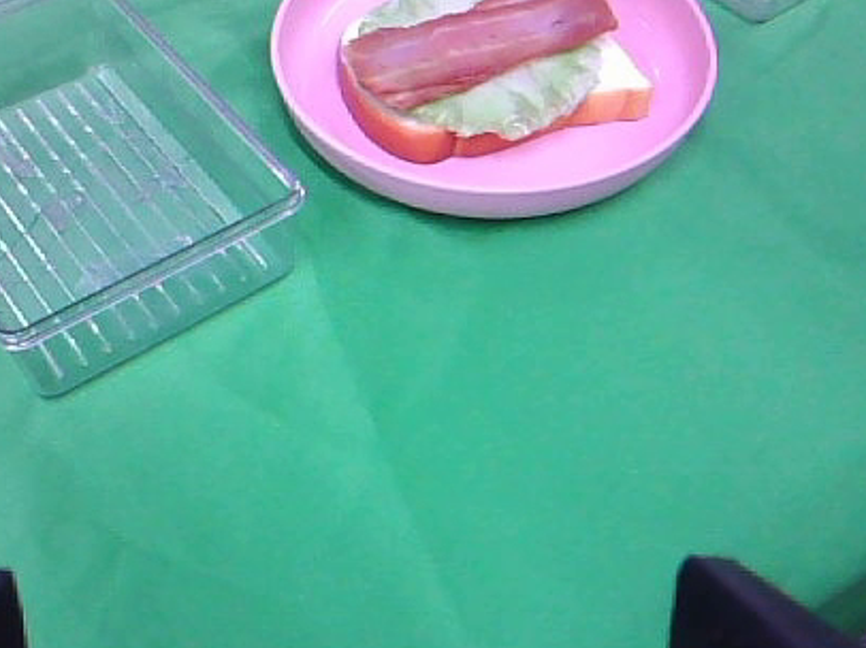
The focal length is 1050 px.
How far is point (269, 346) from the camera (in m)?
0.438
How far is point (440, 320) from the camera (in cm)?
44.4
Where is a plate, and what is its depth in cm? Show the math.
Pixel: (564, 171)
Opposite edges: (271, 62), (715, 62)
Size in pixels = 715 - 271 = 444 px
Actual size ≈ 20.8 cm
Distance = focal length * actual size / size in pixels = 1050 * 20.8 / 444 = 49.2 cm
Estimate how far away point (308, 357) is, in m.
0.435
